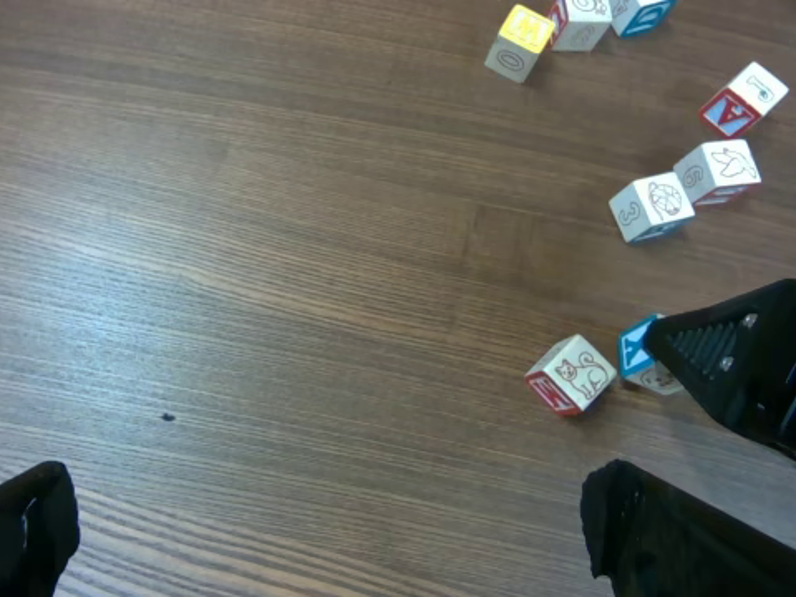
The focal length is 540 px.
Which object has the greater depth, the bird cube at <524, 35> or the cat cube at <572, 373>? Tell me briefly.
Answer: That would be the bird cube.
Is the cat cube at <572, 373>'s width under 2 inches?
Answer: yes
